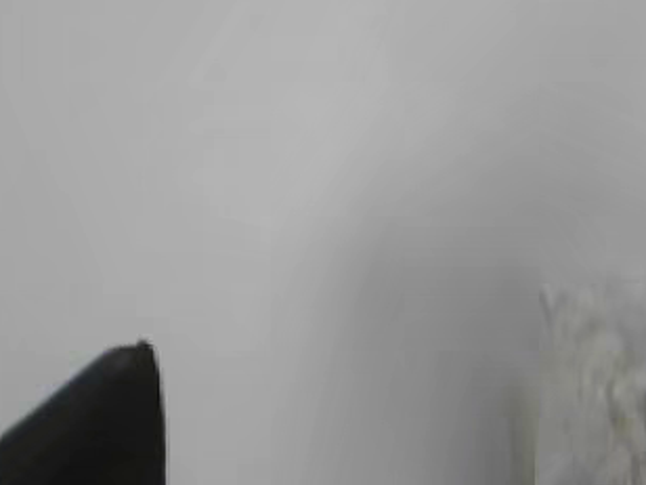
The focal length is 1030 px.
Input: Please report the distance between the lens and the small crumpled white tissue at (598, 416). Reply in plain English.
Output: The estimated depth of the small crumpled white tissue at (598, 416) from the camera is 345 millimeters.
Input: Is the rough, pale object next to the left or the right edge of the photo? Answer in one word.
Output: Right
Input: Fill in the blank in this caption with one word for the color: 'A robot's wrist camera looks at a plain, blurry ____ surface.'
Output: Gray
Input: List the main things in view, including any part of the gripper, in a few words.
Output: gripper finger, rough whitish object, plain surface
